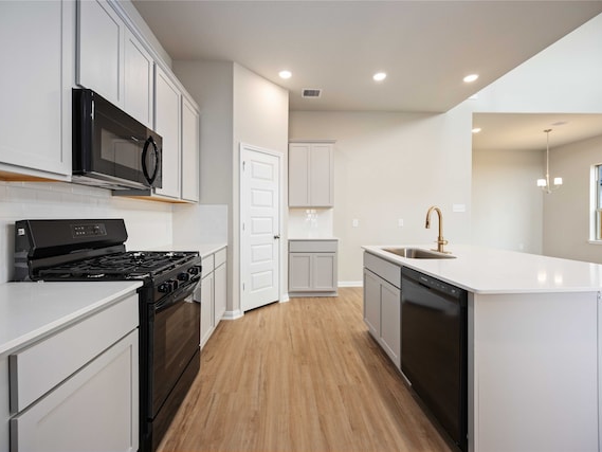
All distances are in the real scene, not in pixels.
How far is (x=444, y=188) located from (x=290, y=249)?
10.1ft

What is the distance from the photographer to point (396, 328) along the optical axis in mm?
2253

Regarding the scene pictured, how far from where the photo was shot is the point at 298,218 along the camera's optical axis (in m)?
5.09

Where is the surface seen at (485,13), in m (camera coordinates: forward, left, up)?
(2.74, -1.66, 1.92)

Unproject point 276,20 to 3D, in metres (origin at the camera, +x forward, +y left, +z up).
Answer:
(2.78, 0.23, 1.92)

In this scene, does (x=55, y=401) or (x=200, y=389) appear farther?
(x=200, y=389)

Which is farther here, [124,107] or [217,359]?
[217,359]

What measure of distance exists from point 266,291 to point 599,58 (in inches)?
274

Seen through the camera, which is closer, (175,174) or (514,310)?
(514,310)

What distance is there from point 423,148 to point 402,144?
0.39 metres

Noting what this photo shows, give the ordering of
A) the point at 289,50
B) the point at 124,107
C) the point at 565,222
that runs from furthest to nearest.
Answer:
1. the point at 565,222
2. the point at 289,50
3. the point at 124,107

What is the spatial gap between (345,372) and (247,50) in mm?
3346

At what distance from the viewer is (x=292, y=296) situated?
178 inches

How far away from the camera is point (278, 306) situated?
13.2ft

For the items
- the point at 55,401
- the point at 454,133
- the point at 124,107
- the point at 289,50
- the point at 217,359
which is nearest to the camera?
the point at 55,401

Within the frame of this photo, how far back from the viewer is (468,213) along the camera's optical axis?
541cm

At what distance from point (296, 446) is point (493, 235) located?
7835 mm

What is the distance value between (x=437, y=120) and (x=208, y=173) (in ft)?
13.7

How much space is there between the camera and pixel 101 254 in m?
1.91

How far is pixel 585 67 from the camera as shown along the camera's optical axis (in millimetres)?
5297

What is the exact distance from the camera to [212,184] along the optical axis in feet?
11.5

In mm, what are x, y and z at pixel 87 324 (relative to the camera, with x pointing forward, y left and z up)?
(990, 728, -334)

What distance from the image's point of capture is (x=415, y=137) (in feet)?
17.6
